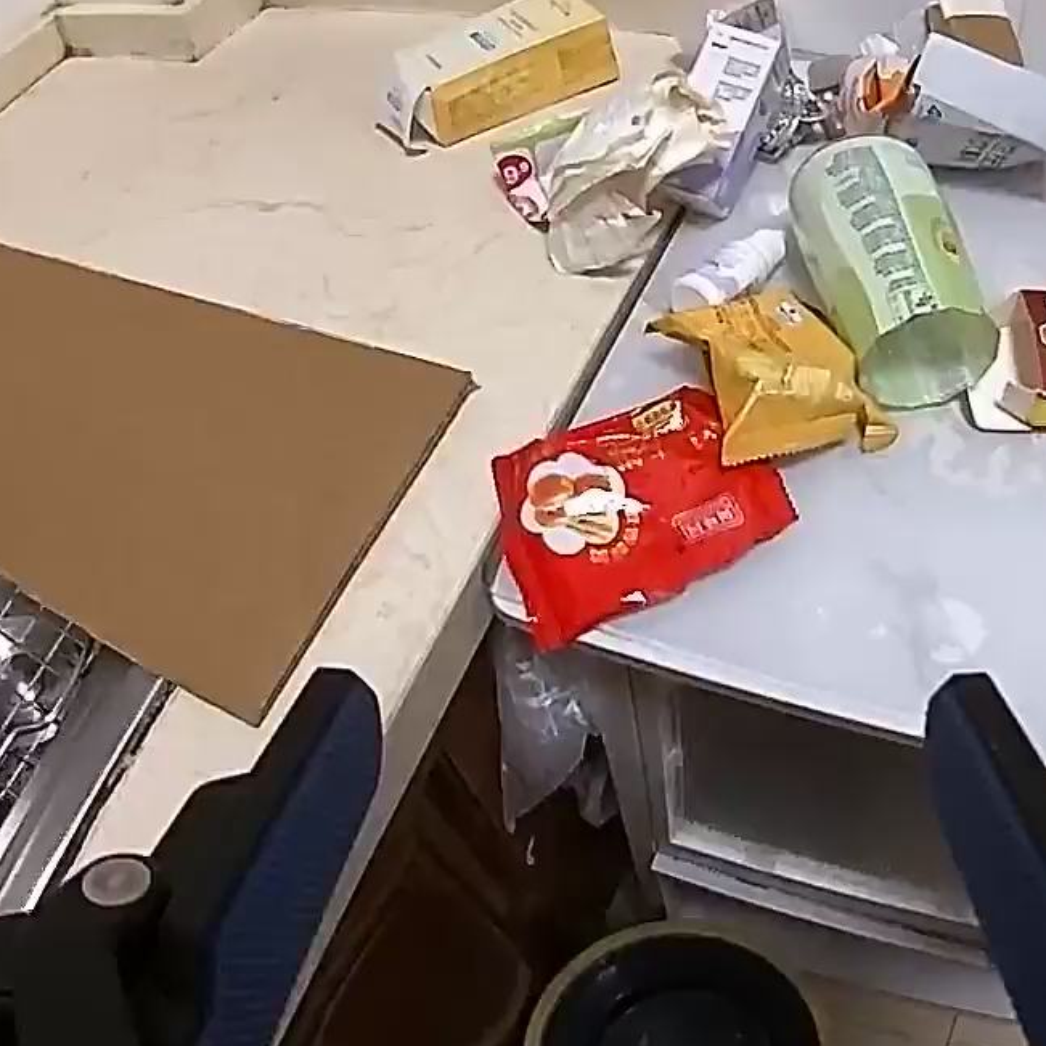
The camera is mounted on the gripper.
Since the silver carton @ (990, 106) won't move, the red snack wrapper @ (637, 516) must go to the right in the image to meet it.
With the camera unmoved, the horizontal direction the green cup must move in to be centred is left.
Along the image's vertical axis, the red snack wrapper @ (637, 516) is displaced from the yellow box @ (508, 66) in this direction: down.
